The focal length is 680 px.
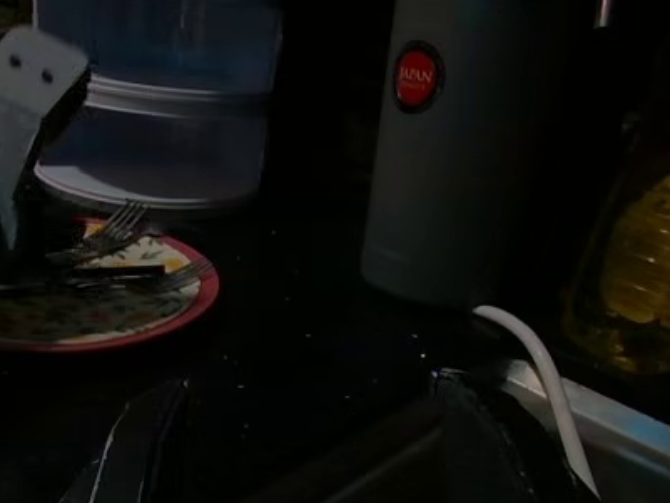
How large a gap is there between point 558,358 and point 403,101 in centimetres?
20.3

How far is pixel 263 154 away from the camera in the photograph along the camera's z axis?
64.5 centimetres

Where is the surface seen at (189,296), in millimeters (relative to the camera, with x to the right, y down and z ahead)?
(-92, 28, 419)

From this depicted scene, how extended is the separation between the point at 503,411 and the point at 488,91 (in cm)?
38.2

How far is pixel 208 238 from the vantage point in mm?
559

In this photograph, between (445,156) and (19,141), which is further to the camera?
(445,156)

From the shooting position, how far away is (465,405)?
0.326 feet

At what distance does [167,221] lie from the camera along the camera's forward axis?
57.2 centimetres

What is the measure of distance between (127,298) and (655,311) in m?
0.340

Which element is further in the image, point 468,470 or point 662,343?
point 662,343

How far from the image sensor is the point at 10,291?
389 millimetres

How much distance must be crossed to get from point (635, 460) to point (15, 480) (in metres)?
0.360

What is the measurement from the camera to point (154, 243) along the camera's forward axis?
0.489 m

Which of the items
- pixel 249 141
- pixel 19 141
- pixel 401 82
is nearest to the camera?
pixel 19 141

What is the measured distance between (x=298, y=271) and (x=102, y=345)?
207 mm

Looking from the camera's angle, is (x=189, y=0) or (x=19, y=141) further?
(x=189, y=0)

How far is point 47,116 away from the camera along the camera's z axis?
1.048 feet

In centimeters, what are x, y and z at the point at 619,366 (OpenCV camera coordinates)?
(18.8, 7.7, 47.0)

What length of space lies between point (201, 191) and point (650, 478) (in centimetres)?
40.3

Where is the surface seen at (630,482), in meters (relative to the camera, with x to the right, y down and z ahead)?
(0.181, 0.142, 0.430)

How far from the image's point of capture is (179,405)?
9.7 cm

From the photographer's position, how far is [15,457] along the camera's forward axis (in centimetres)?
27.3

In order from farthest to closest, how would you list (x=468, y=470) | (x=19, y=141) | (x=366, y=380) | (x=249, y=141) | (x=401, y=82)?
(x=249, y=141) → (x=401, y=82) → (x=366, y=380) → (x=19, y=141) → (x=468, y=470)
